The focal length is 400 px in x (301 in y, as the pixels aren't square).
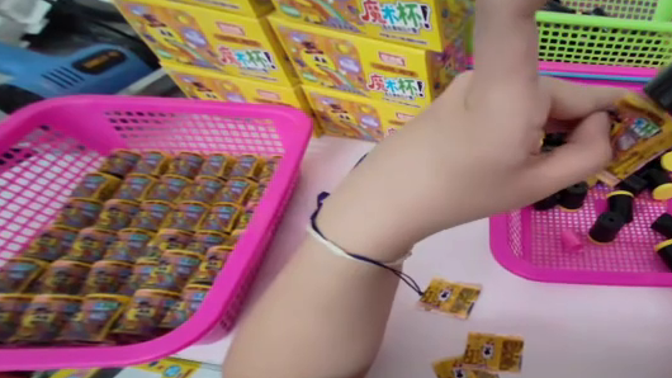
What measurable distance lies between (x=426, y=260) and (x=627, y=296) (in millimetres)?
220

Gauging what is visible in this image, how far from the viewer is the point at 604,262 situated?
352 millimetres

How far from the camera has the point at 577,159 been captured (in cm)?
14.5

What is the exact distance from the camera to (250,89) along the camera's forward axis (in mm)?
595

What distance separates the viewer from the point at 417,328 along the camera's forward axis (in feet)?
1.166

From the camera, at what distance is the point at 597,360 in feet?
0.919

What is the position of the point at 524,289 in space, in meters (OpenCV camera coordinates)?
(0.171, 0.127, 0.359)

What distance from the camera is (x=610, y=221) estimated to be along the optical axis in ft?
1.127

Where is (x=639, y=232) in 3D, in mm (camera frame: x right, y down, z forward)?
(317, 51, 365)

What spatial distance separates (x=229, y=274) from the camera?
352mm

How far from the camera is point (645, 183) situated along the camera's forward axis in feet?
1.289

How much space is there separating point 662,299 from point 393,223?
340 mm

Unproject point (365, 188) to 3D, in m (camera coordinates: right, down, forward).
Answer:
(0.011, -0.001, 0.178)

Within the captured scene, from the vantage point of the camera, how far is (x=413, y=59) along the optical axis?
1.401 ft
